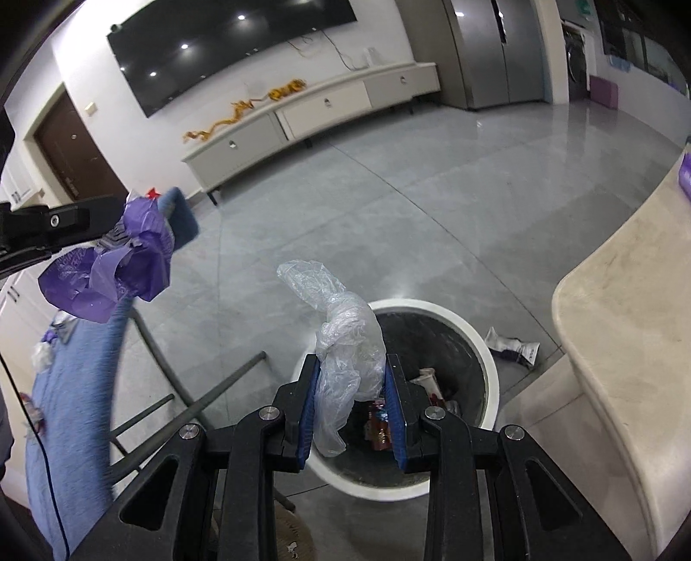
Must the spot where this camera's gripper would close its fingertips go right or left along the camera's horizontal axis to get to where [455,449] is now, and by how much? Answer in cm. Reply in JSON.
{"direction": "right", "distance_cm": 2.8}

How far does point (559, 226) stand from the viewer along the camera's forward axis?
2.068 feet

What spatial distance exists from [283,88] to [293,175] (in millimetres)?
661

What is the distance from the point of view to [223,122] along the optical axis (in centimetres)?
131.8

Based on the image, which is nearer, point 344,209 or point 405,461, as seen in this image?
point 405,461

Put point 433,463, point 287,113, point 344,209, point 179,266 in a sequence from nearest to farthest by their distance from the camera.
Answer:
point 433,463 → point 344,209 → point 179,266 → point 287,113

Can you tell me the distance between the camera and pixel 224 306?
33.84 inches

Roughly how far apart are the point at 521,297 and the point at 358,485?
0.554 m

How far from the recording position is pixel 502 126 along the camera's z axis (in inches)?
45.47

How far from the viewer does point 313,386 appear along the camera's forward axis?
9.8cm

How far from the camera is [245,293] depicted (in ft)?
2.842

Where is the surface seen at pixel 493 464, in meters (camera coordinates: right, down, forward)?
(0.043, 0.052, 0.060)

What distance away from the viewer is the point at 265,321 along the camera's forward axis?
2.482 ft

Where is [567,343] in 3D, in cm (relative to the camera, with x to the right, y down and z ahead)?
(12.0, 2.7, 11.0)

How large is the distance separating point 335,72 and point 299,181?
0.984 m

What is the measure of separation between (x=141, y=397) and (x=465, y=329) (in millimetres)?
1095

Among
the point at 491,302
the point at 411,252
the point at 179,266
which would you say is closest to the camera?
the point at 491,302

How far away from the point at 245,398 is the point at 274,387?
3.58 inches

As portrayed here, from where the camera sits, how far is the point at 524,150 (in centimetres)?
94.0

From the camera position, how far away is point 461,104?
4.573 ft

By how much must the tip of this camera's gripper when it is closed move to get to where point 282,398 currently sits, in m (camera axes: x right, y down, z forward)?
(-0.025, 0.000, -0.044)

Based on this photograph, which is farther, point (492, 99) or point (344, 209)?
point (492, 99)

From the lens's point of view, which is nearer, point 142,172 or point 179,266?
point 179,266

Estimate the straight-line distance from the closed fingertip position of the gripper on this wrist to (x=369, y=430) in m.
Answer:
0.285

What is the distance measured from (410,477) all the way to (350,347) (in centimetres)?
23.7

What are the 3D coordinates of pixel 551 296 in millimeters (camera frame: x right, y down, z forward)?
(492, 5, 521)

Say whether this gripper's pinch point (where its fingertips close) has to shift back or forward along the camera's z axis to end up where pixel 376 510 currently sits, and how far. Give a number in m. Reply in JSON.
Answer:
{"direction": "forward", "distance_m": 0.250}
